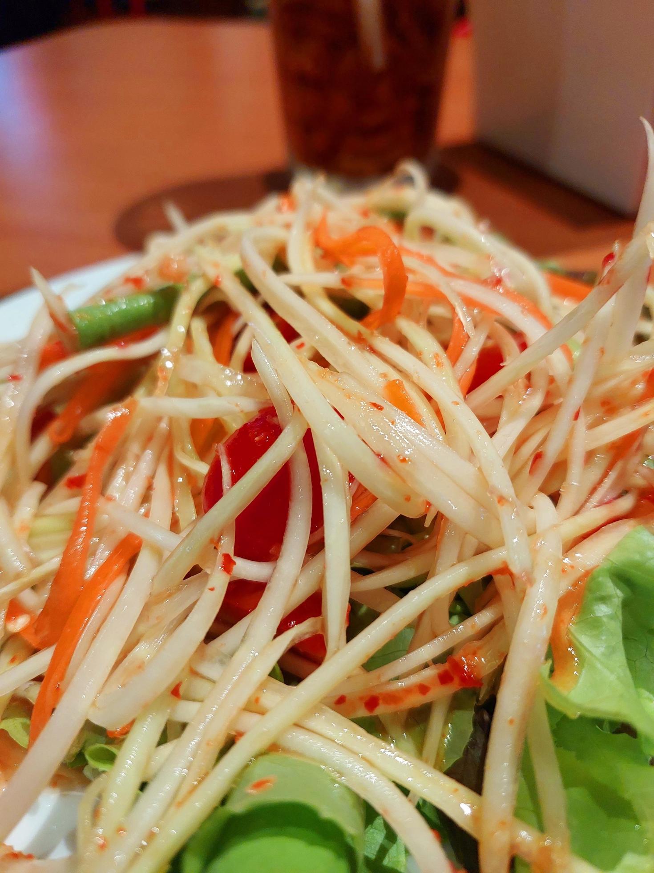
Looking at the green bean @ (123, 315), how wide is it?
0.3 inches

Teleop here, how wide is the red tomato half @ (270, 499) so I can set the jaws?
0.8 inches

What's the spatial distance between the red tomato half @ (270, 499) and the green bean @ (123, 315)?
2.6 inches

